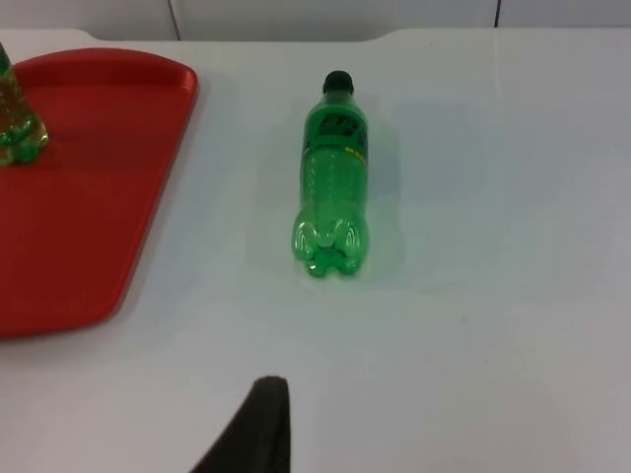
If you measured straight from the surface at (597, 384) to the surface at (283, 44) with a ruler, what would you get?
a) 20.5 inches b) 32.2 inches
a) 20.5 inches
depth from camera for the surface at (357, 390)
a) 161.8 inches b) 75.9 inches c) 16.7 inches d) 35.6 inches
c) 16.7 inches
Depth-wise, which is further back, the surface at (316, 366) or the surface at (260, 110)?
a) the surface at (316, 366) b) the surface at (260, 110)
b) the surface at (260, 110)
